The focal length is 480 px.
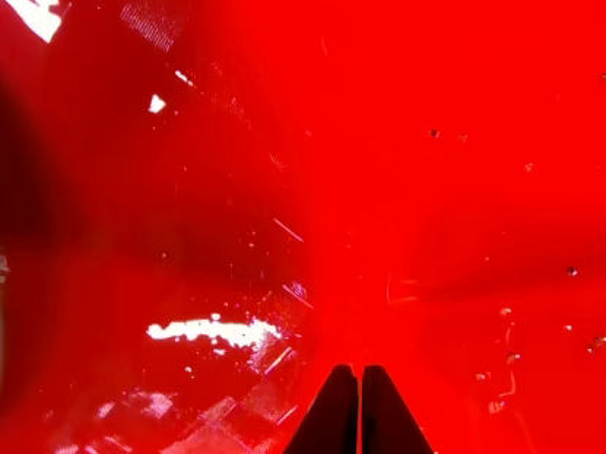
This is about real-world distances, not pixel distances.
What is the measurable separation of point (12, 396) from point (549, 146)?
146mm

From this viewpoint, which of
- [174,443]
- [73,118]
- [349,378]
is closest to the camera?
[349,378]

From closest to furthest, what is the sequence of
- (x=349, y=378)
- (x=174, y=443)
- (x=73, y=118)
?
(x=349, y=378)
(x=73, y=118)
(x=174, y=443)

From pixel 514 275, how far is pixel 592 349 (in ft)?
0.089

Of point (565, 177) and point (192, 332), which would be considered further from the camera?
point (192, 332)

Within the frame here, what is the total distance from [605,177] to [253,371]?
3.60 inches

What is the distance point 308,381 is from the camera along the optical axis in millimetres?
118

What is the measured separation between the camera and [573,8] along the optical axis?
82 millimetres

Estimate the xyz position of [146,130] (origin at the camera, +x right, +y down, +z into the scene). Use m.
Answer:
(-0.032, -0.020, 0.104)

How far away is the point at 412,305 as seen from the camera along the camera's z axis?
10.8 centimetres

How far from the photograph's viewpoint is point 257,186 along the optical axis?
0.104m

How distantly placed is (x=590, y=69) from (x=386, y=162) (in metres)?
0.044

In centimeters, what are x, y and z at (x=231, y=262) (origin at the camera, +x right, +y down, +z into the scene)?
(-1.6, 0.8, 11.1)

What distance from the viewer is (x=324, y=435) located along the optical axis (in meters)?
0.065

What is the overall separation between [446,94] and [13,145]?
0.094 metres

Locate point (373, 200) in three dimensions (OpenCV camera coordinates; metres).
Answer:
(0.015, -0.006, 0.100)

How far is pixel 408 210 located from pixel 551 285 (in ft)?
0.120

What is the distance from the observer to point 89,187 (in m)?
0.110

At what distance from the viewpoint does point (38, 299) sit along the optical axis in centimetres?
12.3

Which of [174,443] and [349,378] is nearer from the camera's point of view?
[349,378]

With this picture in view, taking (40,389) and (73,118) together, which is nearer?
(73,118)

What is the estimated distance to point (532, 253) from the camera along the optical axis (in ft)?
0.322

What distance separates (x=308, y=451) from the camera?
62mm
